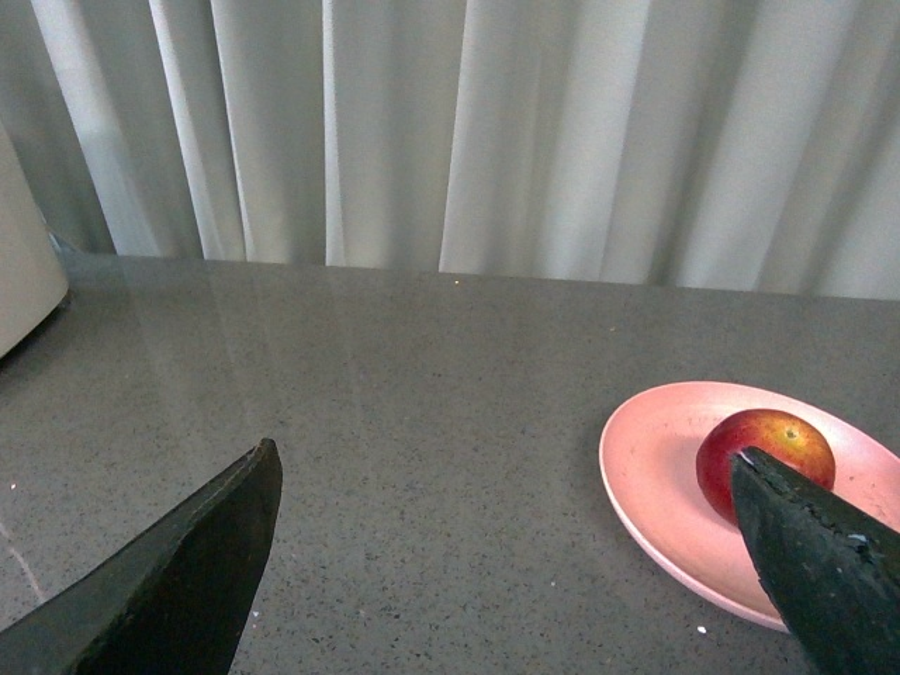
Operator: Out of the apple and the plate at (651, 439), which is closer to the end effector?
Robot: the apple
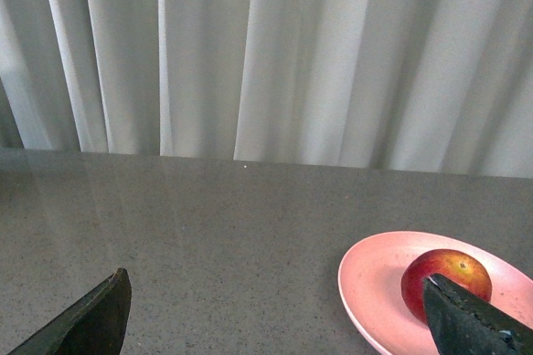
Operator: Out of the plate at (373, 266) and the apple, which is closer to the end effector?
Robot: the apple
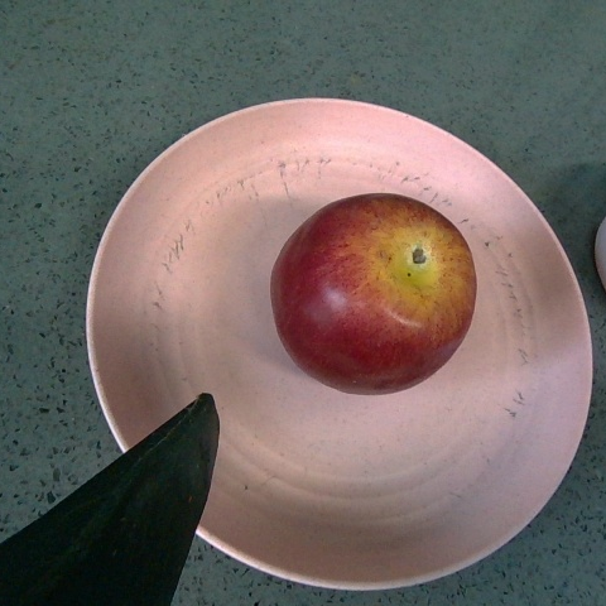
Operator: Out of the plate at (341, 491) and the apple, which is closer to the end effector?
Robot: the apple
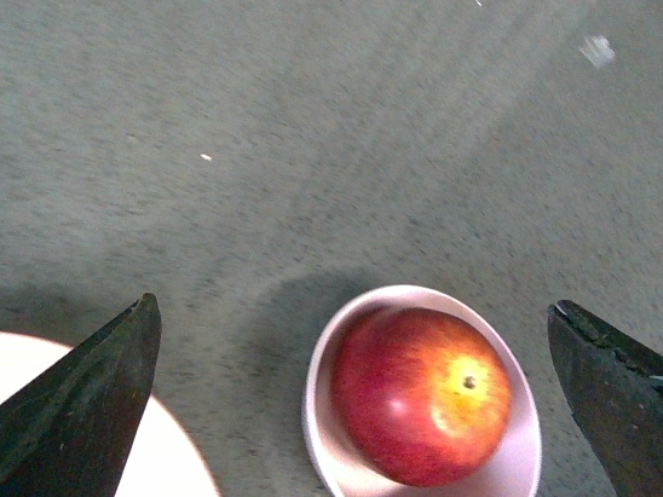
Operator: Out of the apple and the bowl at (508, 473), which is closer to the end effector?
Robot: the apple
